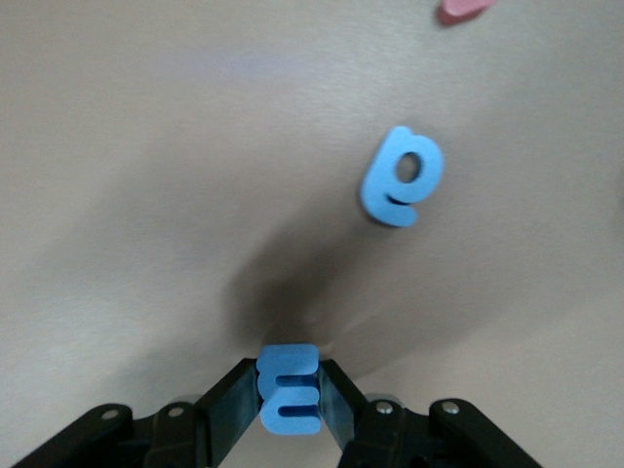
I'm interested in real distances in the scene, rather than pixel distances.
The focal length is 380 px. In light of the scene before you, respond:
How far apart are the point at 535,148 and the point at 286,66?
3.73 inches

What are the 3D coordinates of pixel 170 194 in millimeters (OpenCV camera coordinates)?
(-55, -16, 143)

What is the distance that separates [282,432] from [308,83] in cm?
13.2

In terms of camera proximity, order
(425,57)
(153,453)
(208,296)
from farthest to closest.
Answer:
(208,296)
(425,57)
(153,453)

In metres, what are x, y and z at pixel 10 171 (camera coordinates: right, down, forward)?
(-0.115, -0.024, 0.142)

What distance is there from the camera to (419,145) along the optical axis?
132 mm

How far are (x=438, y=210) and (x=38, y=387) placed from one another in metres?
0.183

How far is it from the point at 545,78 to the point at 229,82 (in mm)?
111

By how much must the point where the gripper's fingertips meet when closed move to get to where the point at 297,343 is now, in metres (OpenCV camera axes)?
(0.004, -0.015, -0.009)

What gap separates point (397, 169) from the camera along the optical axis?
0.456 ft

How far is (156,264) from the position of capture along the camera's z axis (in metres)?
0.149

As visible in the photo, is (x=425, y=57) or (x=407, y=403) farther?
(x=407, y=403)

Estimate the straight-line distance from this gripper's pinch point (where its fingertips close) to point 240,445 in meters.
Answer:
0.040

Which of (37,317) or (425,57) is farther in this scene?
(37,317)

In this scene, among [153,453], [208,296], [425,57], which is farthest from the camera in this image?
[208,296]

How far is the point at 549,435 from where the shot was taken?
0.162m

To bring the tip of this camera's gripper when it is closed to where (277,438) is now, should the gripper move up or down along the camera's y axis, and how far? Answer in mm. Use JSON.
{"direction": "down", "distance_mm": 30}

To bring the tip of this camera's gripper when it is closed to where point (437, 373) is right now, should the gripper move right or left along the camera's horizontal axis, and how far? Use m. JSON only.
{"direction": "right", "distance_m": 0.062}

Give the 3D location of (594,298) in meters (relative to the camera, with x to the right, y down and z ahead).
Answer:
(0.111, 0.025, 0.148)

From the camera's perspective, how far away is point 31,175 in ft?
0.465

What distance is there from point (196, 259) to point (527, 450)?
164mm

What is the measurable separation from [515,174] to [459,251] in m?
0.035

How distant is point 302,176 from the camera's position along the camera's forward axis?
0.461 ft

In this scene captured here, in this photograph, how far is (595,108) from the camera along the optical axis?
13.3cm

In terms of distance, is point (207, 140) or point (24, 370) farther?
point (24, 370)

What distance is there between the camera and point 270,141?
13.8cm

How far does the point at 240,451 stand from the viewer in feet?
0.550
